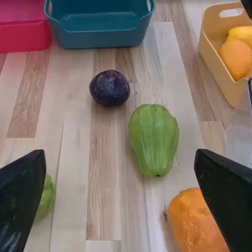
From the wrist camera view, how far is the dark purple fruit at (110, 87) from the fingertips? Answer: 27.4 cm
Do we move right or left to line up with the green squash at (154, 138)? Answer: Right
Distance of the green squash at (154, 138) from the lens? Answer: 32.2 cm
